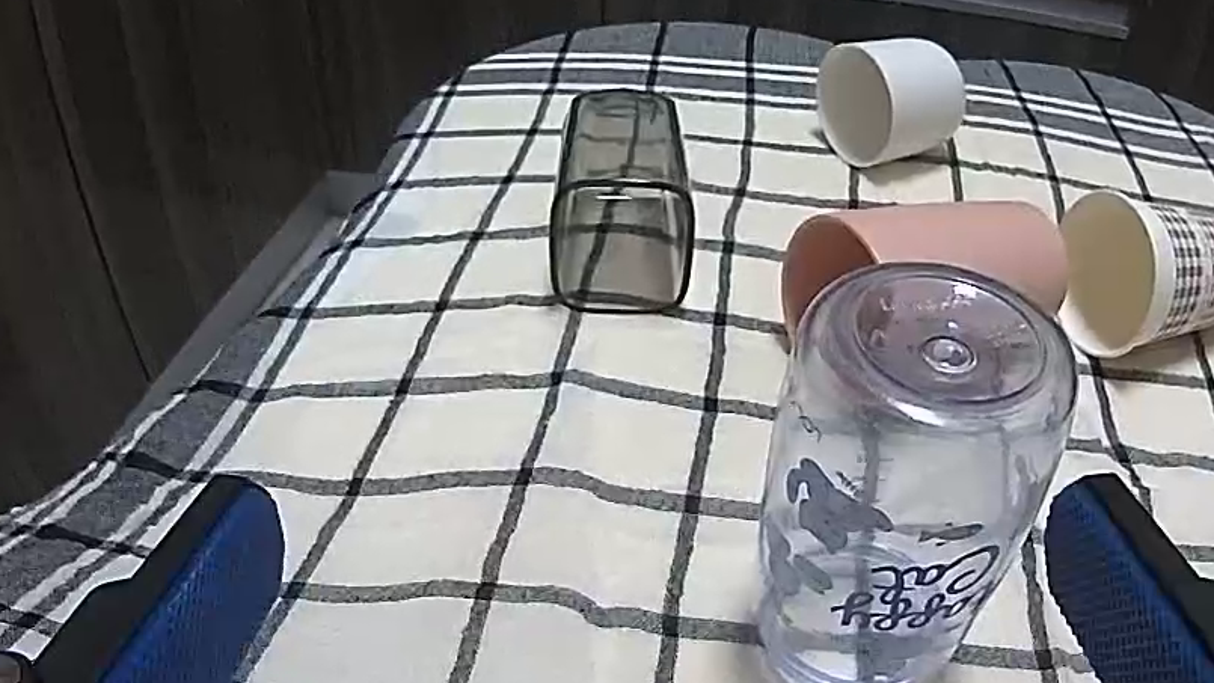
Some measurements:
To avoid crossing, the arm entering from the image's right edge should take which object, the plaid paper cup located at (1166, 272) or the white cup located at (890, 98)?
The plaid paper cup
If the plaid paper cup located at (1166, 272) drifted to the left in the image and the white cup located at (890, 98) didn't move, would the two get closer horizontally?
Yes
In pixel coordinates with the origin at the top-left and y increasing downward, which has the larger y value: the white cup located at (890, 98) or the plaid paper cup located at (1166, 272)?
The plaid paper cup
